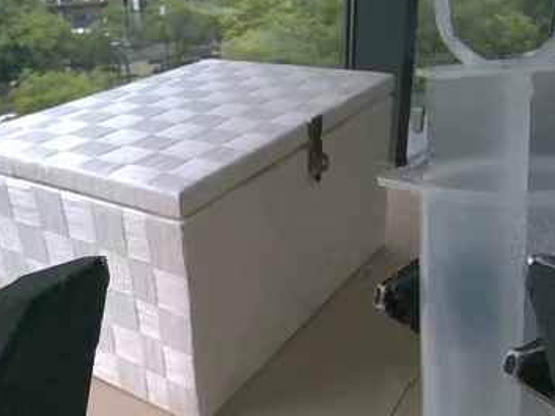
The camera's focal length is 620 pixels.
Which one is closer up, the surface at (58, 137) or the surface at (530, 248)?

The surface at (530, 248).

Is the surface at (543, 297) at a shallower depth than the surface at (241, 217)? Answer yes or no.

Yes.

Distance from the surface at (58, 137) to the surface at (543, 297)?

381mm.

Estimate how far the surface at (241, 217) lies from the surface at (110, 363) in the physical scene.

146mm.

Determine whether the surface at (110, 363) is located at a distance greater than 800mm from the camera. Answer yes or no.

No.

